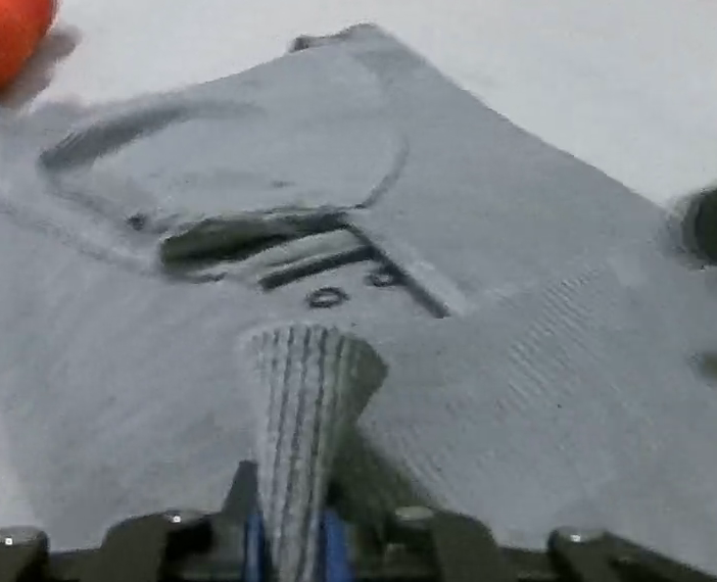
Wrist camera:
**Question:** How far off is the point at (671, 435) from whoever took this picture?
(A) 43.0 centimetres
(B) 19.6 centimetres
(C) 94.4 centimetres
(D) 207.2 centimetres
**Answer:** (B) 19.6 centimetres

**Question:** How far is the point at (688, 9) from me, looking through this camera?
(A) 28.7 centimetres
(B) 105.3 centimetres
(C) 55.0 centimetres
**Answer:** (C) 55.0 centimetres

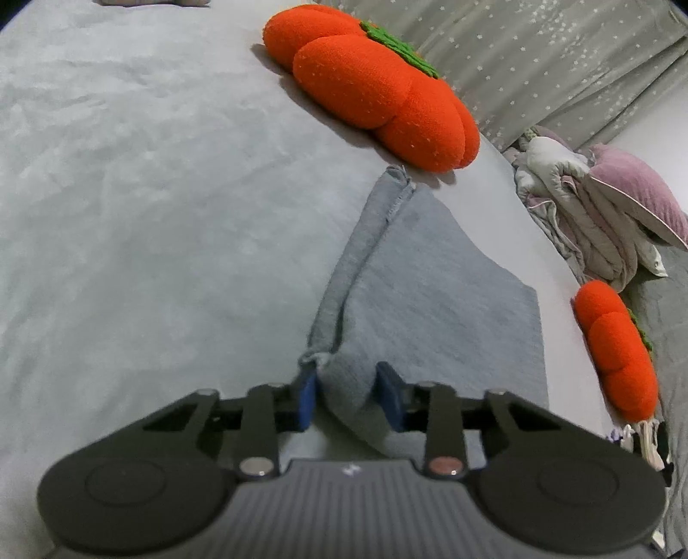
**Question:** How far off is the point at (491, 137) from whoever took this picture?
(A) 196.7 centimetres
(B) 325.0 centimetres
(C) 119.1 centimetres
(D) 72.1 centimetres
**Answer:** (A) 196.7 centimetres

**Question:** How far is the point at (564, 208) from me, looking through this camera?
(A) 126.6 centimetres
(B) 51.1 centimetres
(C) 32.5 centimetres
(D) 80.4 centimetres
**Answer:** (D) 80.4 centimetres

